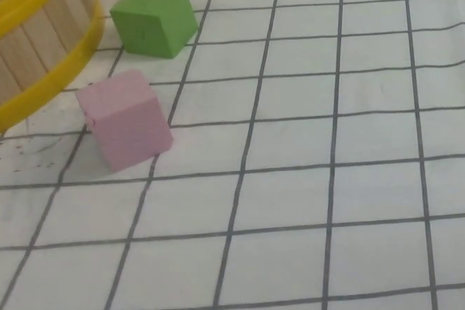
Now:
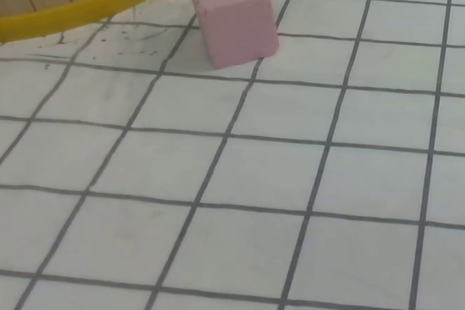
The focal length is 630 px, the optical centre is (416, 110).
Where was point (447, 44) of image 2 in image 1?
[339, 114]
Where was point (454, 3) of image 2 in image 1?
[343, 70]
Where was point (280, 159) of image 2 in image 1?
[185, 256]
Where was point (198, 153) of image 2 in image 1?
[103, 263]
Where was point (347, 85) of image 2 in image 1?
[245, 169]
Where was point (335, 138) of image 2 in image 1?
[236, 226]
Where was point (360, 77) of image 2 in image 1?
[257, 160]
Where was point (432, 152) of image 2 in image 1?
[331, 225]
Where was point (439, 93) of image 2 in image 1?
[334, 165]
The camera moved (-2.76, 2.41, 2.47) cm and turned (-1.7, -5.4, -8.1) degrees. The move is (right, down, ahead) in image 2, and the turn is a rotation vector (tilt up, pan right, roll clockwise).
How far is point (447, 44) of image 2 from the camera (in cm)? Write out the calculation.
Same point in image 1: (339, 114)
Lens distortion: small
Corrected for the turn = (339, 114) rotated by (1.7, 5.4, 8.1) degrees = (400, 89)
Parallax in x = 400 - 447 = -47 px
Pixels from centre = 400 - 416 = -16 px
Depth = (focal length × move right - pixels from centre × move ahead) / parallax = (630 × (-2.76) - (-16) × 2.47) / (-47) = (-1738.8 - (-39.52)) / (-47) = -1699.28 / (-47) = 36.2 cm
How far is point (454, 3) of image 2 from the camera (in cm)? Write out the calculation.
Same point in image 1: (343, 70)
Lens distortion: small
Corrected for the turn = (343, 70) rotated by (1.7, 5.4, 8.1) degrees = (410, 46)
Parallax in x = 410 - 454 = -44 px
Pixels from centre = 410 - 416 = -6 px
Depth = (focal length × move right - pixels from centre × move ahead) / parallax = (630 × (-2.76) - (-6) × 2.47) / (-44) = (-1738.8 - (-14.82)) / (-44) = -1723.98 / (-44) = 39.2 cm
